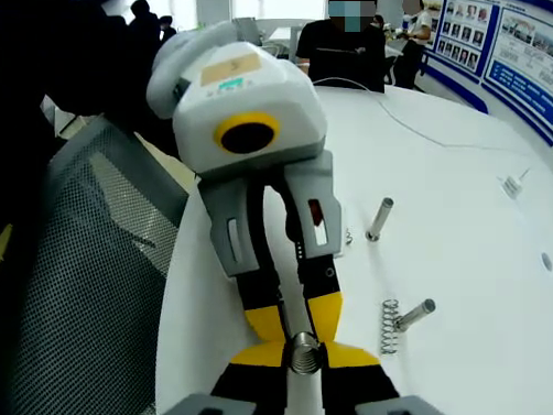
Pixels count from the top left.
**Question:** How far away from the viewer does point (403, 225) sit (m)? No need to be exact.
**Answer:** 0.26

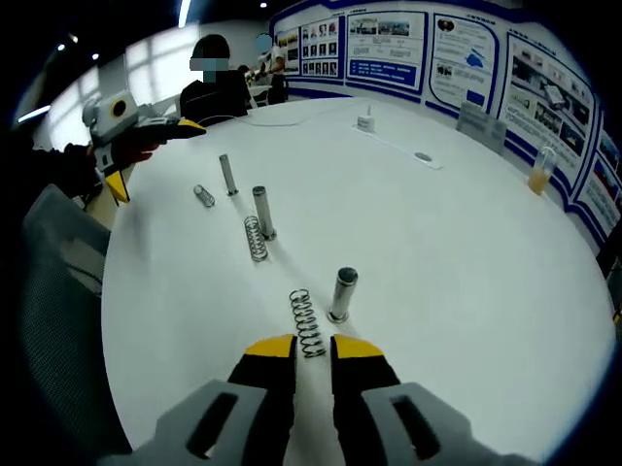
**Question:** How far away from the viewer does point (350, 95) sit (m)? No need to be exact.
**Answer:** 2.31

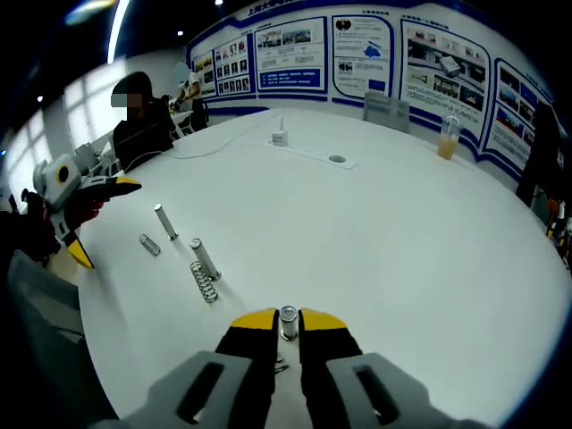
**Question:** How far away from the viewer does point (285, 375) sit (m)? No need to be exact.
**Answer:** 0.12

